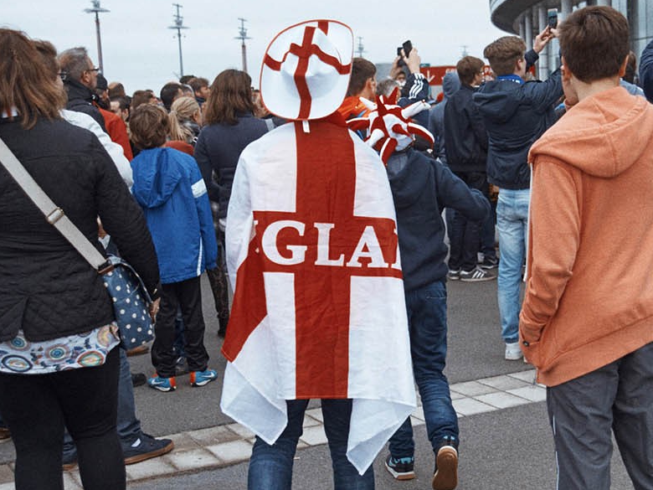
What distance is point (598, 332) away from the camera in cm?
292

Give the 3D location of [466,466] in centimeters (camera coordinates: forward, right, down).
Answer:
(476, 68, 108)

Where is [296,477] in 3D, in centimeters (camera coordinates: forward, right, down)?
(475, -14, 111)

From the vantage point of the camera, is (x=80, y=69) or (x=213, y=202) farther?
(x=213, y=202)

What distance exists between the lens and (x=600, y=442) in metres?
2.99

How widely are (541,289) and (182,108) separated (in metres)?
6.04

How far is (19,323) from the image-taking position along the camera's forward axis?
3.28 meters

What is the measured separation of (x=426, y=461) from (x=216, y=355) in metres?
3.03

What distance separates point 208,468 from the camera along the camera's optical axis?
4.99 meters

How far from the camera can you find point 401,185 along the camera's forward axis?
4.22 m

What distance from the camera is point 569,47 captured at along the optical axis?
298cm

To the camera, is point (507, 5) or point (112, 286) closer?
point (112, 286)

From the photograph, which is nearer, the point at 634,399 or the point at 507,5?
the point at 634,399

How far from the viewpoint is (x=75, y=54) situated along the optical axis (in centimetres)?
602

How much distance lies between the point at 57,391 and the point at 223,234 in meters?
4.94

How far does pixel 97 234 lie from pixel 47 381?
0.53 metres

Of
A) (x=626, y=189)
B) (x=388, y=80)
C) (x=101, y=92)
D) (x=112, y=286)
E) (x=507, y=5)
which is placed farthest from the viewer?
(x=507, y=5)

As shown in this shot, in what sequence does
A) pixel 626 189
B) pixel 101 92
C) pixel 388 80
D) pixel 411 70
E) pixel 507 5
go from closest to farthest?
pixel 626 189 → pixel 411 70 → pixel 101 92 → pixel 388 80 → pixel 507 5

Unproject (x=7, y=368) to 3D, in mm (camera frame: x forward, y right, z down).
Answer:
(3349, -1035, 405)

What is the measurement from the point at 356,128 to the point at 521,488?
1.80 meters

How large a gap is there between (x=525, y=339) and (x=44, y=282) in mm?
1578

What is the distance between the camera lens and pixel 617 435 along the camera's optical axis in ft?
10.3

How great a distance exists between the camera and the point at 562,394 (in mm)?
3006
